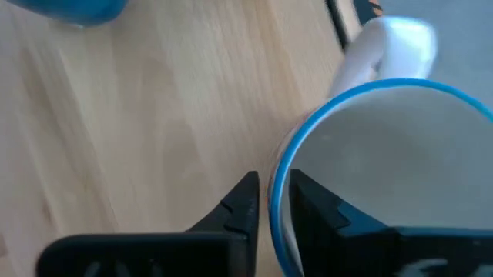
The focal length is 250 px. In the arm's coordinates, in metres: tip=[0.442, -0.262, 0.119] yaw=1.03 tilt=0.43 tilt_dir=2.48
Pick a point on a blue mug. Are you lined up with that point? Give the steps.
Blue mug: pixel (86, 12)
Going straight down, the gripper lands at: (275, 181)
Error right in the image ≈ -0.108 m
Error up in the image ≈ 0.097 m
Image right, in the arm's axes = (cos(yaw), sin(yaw)) = (cos(1.03), sin(1.03)) = (0.515, 0.857)
Image up, in the arm's axes = (-sin(yaw), cos(yaw)) = (-0.857, 0.515)
Move = error right × image right + error up × image up = -0.108 × (0.515, 0.857) + 0.097 × (-0.857, 0.515) = (-0.139, -0.043) m
Target = tip + move = (0.442, -0.262) + (-0.139, -0.043) = (0.303, -0.305) m
Distance to move = √((-0.139)² + (-0.043)²) = 0.145 m
Lined up (within 0.02 m)? 0.145 ≥ 0.02, so no
